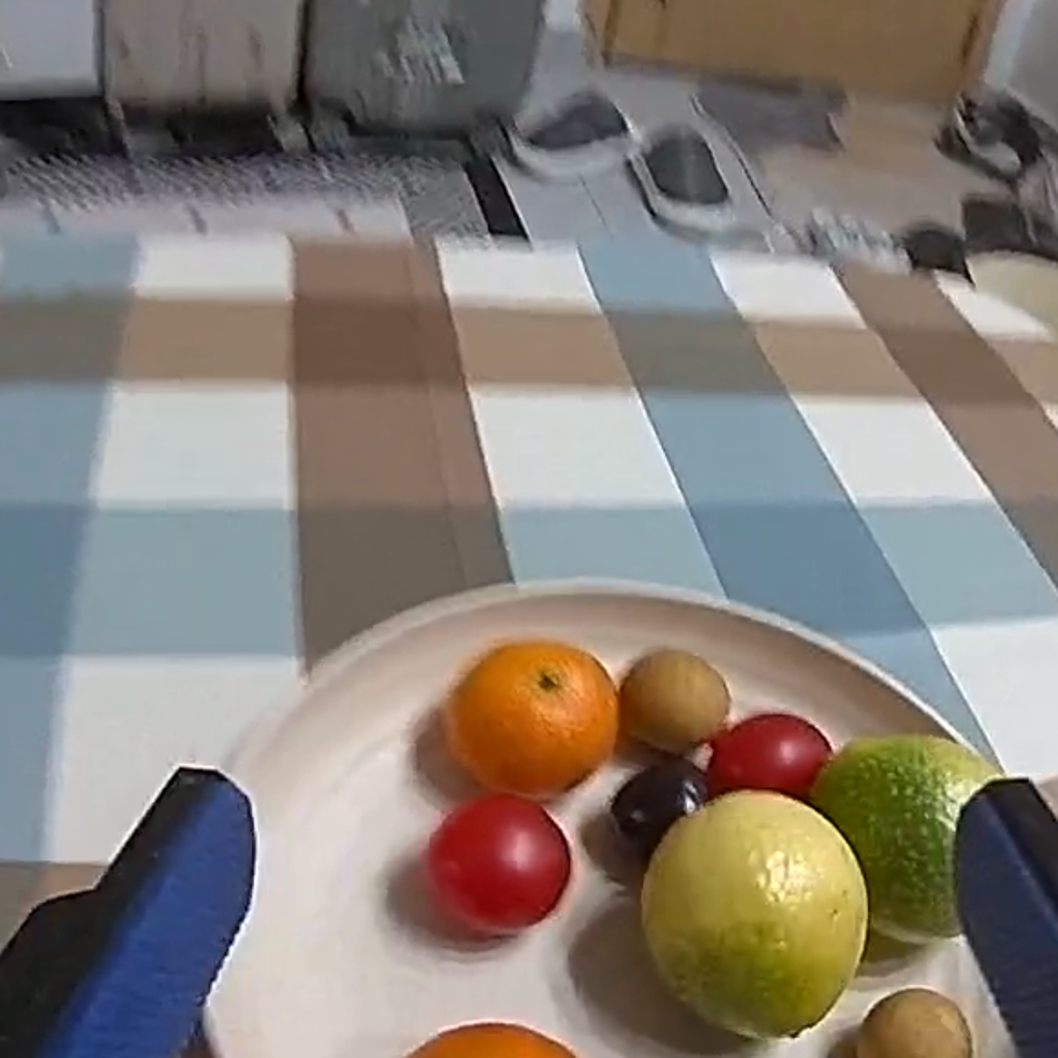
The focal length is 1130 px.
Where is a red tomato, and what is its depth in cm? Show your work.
Position in the image: (497, 861)
Edges: (437, 894), (563, 831)
Size in pixels = √((563 − 437)² + (894 − 831)²) = 141 px
Real size ≈ 3.1 cm
Distance = focal length × real size / size in pixels = 1130 × 3.1 / 141 = 24.8 cm
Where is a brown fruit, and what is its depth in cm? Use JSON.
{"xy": [680, 706], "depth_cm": 27.7}
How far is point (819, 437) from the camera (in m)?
0.434
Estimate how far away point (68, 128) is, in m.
1.495
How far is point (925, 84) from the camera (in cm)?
243.6
